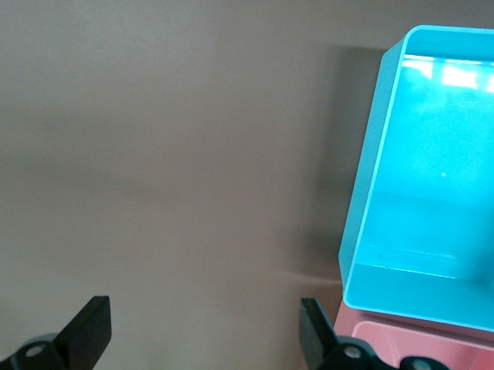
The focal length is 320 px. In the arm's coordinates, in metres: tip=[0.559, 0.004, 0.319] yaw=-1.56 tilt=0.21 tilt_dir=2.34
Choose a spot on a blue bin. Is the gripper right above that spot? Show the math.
Blue bin: at (368, 178)
Going straight down, the gripper lands at: (253, 173)
Error right in the image ≈ 0.138 m
Error up in the image ≈ 0.013 m
Image right, in the arm's axes = (cos(yaw), sin(yaw)) = (cos(-1.56), sin(-1.56)) = (0.011, -1.000)
Image up, in the arm's axes = (-sin(yaw), cos(yaw)) = (1.000, 0.011)
Move = error right × image right + error up × image up = 0.138 × (0.011, -1.000) + 0.013 × (1.000, 0.011) = (0.015, -0.138) m
Target = tip + move = (0.559, 0.004) + (0.015, -0.138) = (0.574, -0.134) m
Distance to move = √(0.015² + (-0.138)²) = 0.139 m
Lined up (within 0.02 m)? 0.139 ≥ 0.02, so no
